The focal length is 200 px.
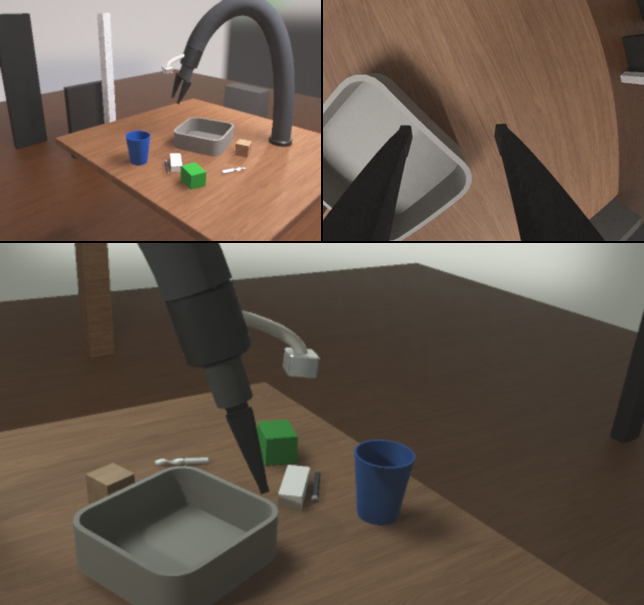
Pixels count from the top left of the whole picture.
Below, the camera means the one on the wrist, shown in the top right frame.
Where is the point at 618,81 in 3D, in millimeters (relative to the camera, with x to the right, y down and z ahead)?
(1317, -310, 1610)

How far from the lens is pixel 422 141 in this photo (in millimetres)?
281

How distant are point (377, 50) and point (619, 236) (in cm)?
233.8

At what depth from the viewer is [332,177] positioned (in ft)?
0.821

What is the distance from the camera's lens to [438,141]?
8.80 inches

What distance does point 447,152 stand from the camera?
0.230 meters

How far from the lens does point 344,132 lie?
0.800 ft

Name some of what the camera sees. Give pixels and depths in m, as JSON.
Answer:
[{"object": "bin", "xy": [363, 139], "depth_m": 0.255}]

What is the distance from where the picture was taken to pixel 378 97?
247 mm

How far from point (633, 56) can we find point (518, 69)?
192.1cm

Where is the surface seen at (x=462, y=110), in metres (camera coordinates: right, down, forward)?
(-0.030, -0.015, 0.289)

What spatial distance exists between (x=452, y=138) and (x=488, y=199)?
0.455 feet

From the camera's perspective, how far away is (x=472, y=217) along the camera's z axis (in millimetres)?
347

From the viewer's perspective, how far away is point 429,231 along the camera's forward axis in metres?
0.332
